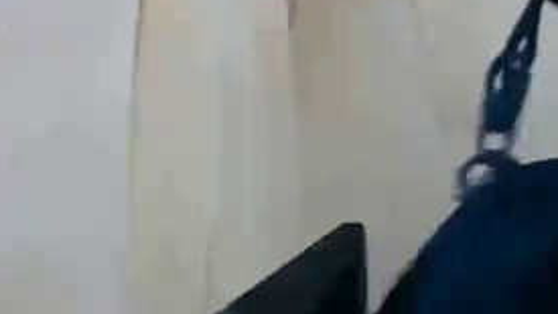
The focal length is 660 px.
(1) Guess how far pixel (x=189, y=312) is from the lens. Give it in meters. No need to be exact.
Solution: 0.15 meters.
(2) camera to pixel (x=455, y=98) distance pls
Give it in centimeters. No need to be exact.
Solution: 20 centimeters.
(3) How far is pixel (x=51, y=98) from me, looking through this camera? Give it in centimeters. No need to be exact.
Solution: 18 centimeters.
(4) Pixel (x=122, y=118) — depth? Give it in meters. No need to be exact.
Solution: 0.18 meters.
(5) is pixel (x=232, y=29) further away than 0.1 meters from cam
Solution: Yep.
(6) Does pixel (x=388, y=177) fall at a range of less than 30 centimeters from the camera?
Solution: Yep.
